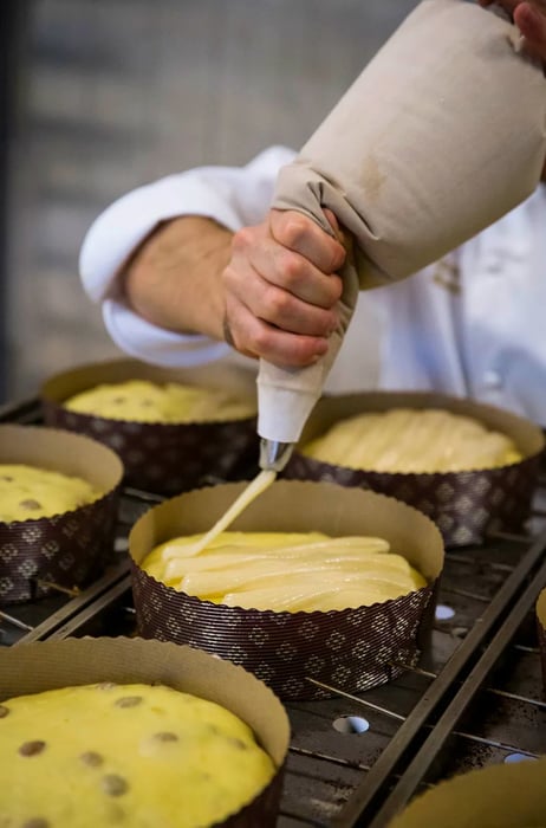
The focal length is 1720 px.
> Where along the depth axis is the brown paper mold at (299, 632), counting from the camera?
109.2 cm
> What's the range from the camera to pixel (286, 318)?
114.8 cm
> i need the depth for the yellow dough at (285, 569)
118.4 cm
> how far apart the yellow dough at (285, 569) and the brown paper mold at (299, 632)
9.8 cm
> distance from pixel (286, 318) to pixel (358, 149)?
12.3 cm
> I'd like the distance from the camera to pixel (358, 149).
110.9 cm
